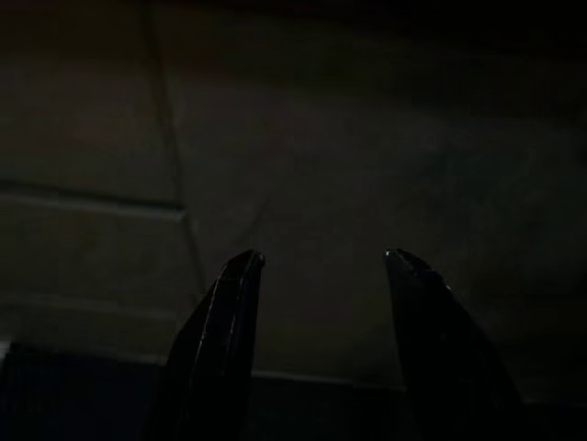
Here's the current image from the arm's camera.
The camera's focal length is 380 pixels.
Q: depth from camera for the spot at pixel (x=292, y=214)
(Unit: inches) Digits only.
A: 11.7
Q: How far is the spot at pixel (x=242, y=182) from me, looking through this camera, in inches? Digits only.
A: 10.9
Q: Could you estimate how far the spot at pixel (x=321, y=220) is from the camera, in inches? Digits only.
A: 11.8
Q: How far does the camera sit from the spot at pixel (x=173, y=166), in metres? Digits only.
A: 0.272
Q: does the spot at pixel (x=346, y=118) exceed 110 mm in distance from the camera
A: yep
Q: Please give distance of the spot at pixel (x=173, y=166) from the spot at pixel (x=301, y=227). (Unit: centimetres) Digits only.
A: 11.1
